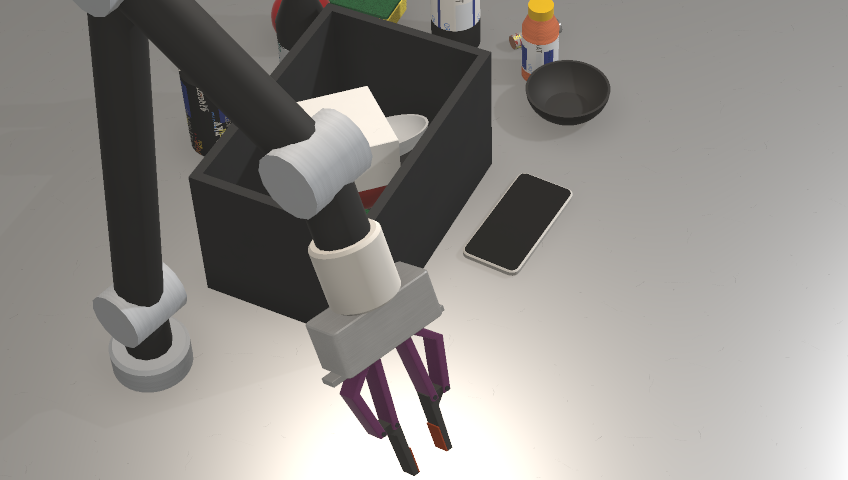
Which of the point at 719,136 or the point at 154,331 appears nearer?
the point at 154,331

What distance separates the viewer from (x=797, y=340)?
1.912 metres

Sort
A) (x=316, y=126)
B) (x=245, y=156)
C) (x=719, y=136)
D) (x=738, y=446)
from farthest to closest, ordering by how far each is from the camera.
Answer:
(x=719, y=136) → (x=245, y=156) → (x=738, y=446) → (x=316, y=126)

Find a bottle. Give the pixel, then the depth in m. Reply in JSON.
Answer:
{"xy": [539, 37], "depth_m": 2.136}

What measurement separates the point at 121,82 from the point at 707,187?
0.774 meters

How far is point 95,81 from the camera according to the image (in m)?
1.572

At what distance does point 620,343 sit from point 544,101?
14.65 inches

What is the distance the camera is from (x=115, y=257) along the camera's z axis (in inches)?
69.21

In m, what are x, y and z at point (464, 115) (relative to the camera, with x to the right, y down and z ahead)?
(0.043, -0.133, 1.961)

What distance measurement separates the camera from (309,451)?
6.014 feet

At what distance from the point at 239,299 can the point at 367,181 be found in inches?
7.60

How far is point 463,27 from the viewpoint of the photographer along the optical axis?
2197 mm

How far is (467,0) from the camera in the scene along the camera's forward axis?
7.119 feet

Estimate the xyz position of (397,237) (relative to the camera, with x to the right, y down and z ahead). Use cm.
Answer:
(-2.7, -0.3, 188.9)

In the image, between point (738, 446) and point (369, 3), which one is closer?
point (738, 446)

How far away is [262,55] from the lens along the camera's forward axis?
224.1 centimetres

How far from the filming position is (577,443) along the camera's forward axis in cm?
183.0

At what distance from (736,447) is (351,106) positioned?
1.769ft
